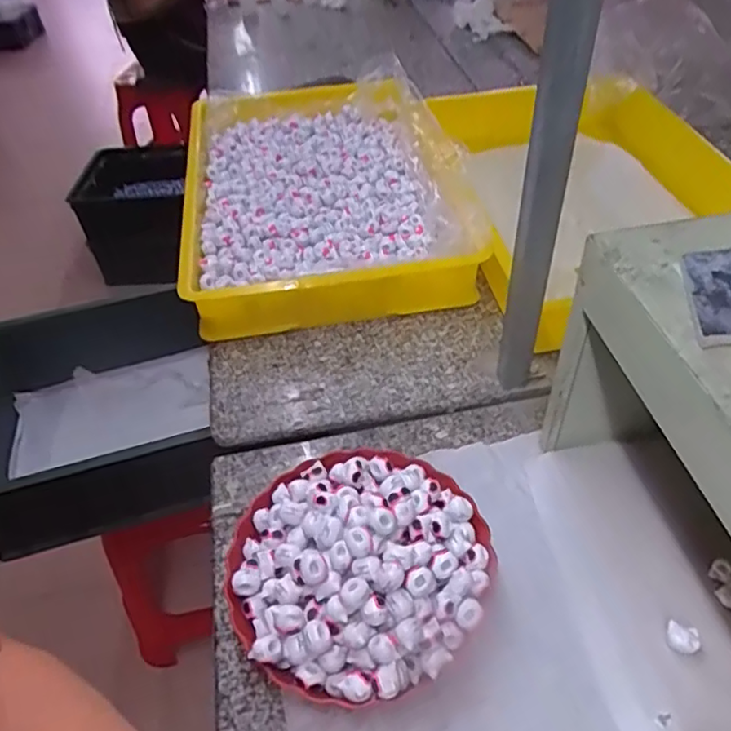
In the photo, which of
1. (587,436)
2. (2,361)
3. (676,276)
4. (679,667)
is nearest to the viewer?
(676,276)

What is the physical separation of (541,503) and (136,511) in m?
0.62

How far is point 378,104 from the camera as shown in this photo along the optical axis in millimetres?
1204

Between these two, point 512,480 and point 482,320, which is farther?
point 482,320

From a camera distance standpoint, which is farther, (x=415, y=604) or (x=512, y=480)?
(x=512, y=480)

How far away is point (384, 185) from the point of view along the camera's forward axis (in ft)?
3.31

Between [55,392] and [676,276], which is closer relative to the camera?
[676,276]

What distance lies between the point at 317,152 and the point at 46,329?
0.57 meters

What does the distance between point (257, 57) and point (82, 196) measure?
34.03 inches

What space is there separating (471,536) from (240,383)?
36.5cm

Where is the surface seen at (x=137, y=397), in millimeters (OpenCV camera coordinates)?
(-422, 60, 1135)

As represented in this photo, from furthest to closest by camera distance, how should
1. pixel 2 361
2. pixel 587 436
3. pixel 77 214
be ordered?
pixel 77 214 → pixel 2 361 → pixel 587 436

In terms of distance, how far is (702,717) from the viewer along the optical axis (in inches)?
19.35

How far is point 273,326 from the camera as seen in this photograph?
84.5 cm

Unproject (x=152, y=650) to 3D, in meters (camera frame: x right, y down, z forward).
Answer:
(-0.427, 0.570, 1.228)

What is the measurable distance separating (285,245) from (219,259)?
97mm

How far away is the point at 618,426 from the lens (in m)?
0.65

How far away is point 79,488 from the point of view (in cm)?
90.2

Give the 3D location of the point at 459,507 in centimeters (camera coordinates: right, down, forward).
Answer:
(9.2, 13.8, 59.7)

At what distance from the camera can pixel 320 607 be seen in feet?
1.73

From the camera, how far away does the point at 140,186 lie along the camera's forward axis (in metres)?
2.44

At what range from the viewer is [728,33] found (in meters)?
1.28

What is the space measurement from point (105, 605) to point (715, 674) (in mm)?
1346
